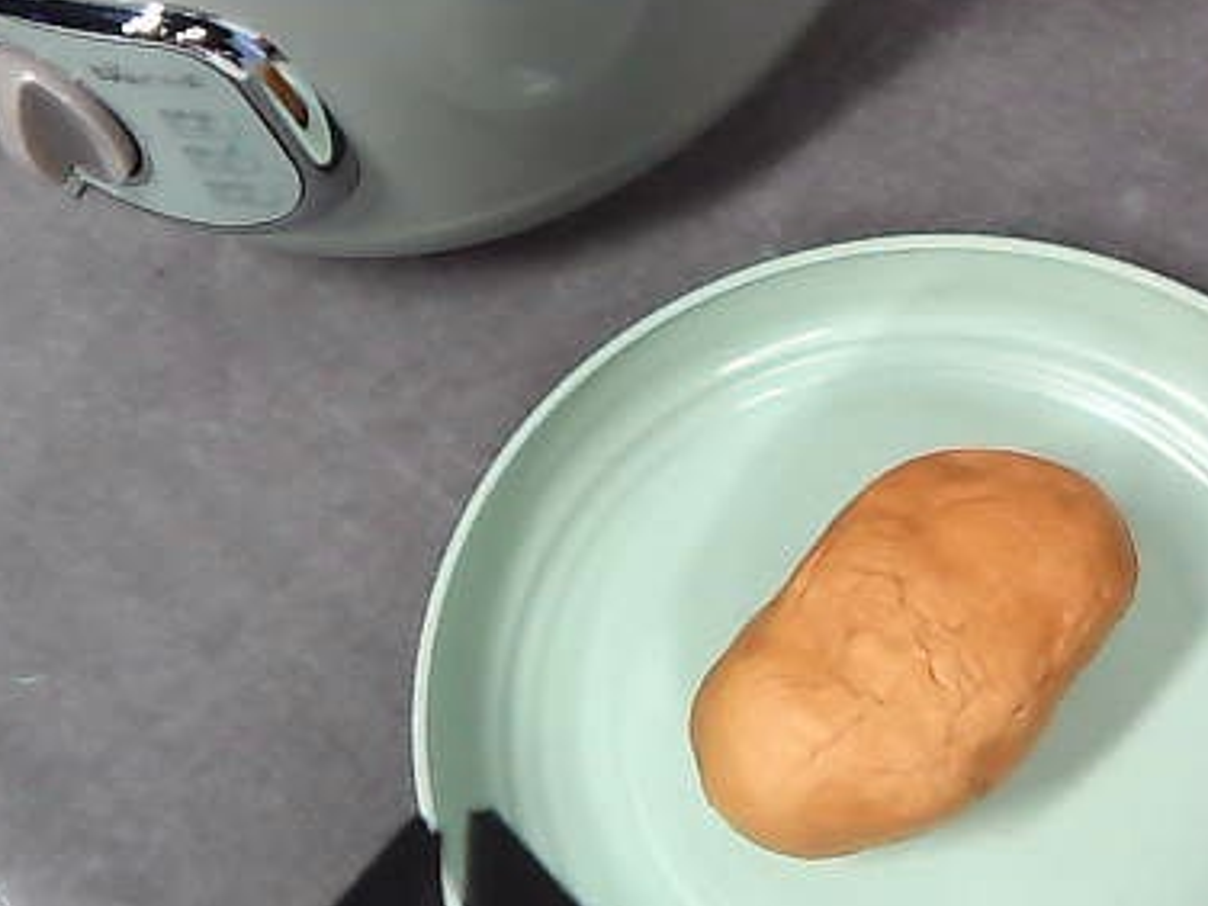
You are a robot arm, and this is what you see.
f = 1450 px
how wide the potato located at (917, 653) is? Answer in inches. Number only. 2.0
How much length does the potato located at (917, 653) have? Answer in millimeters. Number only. 89
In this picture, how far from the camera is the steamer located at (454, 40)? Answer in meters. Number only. 0.287
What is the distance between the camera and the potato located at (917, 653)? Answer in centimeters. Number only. 25.4
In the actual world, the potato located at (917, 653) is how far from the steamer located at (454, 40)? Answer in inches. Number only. 5.8
